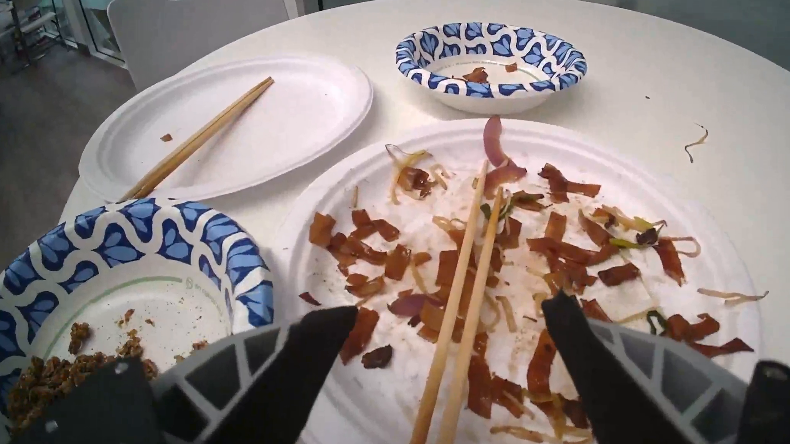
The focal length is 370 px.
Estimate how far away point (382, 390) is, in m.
0.16
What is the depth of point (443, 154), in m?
0.28
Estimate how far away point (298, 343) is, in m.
0.09
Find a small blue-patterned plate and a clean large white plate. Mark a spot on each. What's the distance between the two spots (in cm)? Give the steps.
Small blue-patterned plate: pixel (526, 64), depth ≈ 40.7 cm
Clean large white plate: pixel (318, 98), depth ≈ 36.4 cm
Gap across the image ≈ 22.3 cm
Depth gap = 40.7 − 36.4 = 4.3 cm
Distance = √(gap across the image² + depth gap²) = √(22.3² + 4.3²) = 22.7 cm
